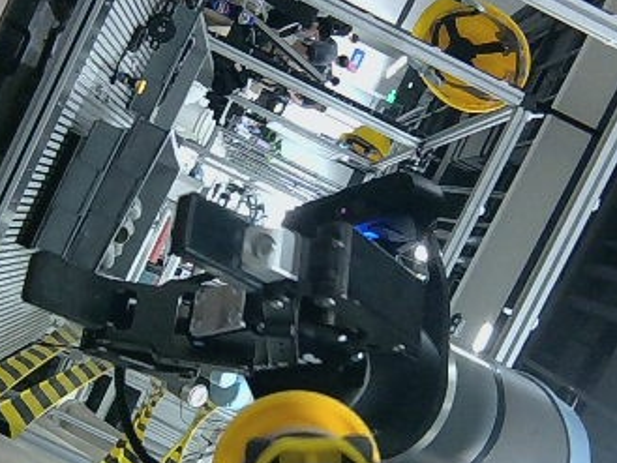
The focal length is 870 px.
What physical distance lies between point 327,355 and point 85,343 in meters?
0.102

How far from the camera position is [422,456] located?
1.222 ft

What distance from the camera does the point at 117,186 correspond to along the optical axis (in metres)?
2.164

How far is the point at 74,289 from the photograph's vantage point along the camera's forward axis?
336mm

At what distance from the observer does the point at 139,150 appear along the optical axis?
218.4 cm

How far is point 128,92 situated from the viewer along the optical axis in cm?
234.9

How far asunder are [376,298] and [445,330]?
55mm

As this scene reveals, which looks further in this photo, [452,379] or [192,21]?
[192,21]

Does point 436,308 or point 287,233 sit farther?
point 436,308

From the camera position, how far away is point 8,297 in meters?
2.242

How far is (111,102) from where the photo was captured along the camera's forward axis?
2.233 m

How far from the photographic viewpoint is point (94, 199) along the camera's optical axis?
2149mm

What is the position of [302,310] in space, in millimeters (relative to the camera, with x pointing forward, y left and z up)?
(274, 2, -25)

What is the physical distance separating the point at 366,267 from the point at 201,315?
0.068 metres

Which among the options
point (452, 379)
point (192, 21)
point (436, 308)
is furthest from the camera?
point (192, 21)

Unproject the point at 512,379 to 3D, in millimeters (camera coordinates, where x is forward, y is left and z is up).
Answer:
(450, -104, -76)

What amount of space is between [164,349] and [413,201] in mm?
135

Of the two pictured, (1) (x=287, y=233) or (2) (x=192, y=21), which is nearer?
(1) (x=287, y=233)

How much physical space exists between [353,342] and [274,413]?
0.114 metres

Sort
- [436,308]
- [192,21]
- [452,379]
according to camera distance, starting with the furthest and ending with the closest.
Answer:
[192,21]
[452,379]
[436,308]

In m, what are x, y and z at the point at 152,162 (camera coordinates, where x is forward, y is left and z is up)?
(2.190, 0.393, 0.175)

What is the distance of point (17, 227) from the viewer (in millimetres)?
2009

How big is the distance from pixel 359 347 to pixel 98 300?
4.34 inches
